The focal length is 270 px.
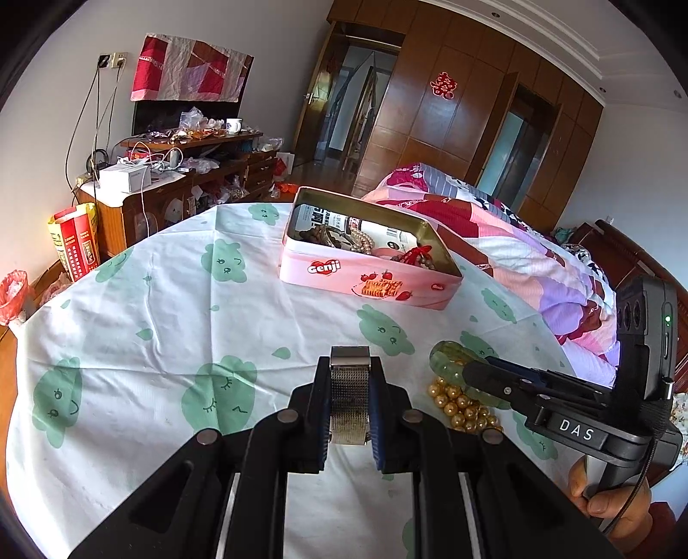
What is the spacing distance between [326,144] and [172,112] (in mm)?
3025

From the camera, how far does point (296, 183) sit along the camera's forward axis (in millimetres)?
2510

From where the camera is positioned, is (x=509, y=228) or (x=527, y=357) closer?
(x=527, y=357)

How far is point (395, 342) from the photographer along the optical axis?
234 millimetres

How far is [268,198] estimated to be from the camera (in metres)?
1.956

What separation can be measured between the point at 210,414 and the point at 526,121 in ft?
14.065

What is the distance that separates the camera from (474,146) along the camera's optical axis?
2406 millimetres

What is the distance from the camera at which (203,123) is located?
1.008 meters

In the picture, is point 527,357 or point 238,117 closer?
point 527,357

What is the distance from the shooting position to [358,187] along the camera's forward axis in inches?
120.05

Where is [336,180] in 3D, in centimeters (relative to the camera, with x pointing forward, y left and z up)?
(307.9, 11.8, 145.5)

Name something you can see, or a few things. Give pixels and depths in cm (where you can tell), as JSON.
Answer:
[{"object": "patchwork quilt", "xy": [516, 254], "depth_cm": 68.7}, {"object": "silver watch", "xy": [349, 396], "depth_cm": 10.9}, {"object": "beads", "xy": [462, 406], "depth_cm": 17.7}, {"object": "open pink Genji tin", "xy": [366, 280], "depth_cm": 26.2}, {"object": "cluttered wooden sideboard", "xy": [181, 181], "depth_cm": 95.7}, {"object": "bangle", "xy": [452, 366]}]

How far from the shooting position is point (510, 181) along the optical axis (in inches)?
110.92

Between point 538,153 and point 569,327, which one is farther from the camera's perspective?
point 538,153

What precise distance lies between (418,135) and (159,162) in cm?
265.2

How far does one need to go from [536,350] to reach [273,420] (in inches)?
13.56

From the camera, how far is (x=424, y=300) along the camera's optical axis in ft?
0.938

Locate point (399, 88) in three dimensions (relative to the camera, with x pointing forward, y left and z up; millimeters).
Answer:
(2251, -596, 2350)
